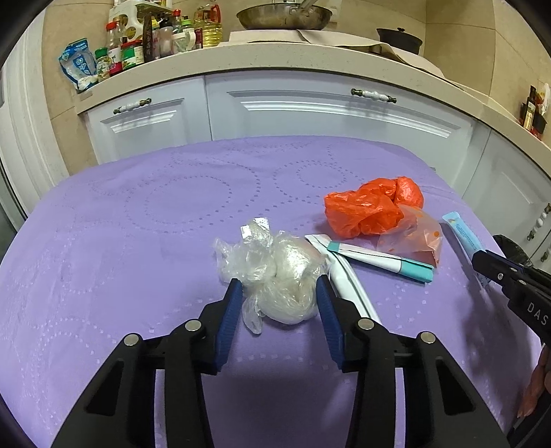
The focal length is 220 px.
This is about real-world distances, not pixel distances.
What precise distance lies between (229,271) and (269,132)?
44.6 centimetres

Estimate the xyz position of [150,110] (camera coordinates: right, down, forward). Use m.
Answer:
(-0.316, -0.288, 0.424)

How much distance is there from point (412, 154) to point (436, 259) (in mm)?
291

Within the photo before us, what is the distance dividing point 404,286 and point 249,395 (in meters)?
0.133

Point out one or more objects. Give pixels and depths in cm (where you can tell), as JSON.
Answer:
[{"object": "clear crumpled bag", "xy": [275, 275]}, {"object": "white-and-teal tube", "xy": [381, 259], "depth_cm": 14.5}, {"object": "bright orange bag", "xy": [363, 208], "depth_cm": 14.5}]

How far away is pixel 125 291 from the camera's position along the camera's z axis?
0.133 m

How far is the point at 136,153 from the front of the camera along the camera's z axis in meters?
0.493

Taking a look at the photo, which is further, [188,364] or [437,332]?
[437,332]

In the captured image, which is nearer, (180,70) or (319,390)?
(319,390)

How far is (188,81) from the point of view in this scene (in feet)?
1.261

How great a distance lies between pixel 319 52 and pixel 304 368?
20.06 inches

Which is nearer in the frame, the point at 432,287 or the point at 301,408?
the point at 301,408

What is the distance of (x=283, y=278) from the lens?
11.8cm

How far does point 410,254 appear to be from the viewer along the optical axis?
0.142 m

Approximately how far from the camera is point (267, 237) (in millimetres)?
132

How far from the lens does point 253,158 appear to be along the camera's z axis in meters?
0.278

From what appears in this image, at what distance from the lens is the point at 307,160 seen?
0.274 metres

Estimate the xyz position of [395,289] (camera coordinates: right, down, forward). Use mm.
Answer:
(90, 49, 138)
